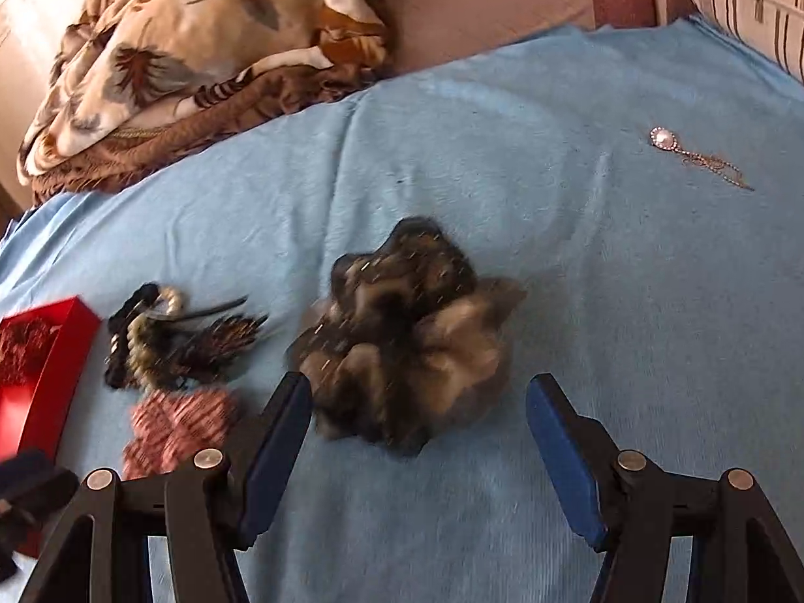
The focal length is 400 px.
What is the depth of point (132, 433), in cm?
19.5
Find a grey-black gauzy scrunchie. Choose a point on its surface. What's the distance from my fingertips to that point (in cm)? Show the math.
Where the fingertips would meet: at (421, 382), depth ≈ 12.9 cm
Grey-black gauzy scrunchie: at (406, 345), depth ≈ 14.6 cm
Ahead = object depth - fingertip depth = 14.6 - 12.9 = 1.7 cm
Right of the fingertips ≈ -0.5 cm
Down from the fingertips ≈ -1.0 cm
Distance = sqrt(ahead^2 + right^2 + down^2) = sqrt(1.7^2 + (-0.5)^2 + (-1.0)^2) = 2.0 cm
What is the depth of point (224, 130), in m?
0.441
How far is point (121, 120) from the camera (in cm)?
38.9
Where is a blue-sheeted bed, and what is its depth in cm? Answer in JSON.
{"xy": [653, 345], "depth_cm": 15.0}
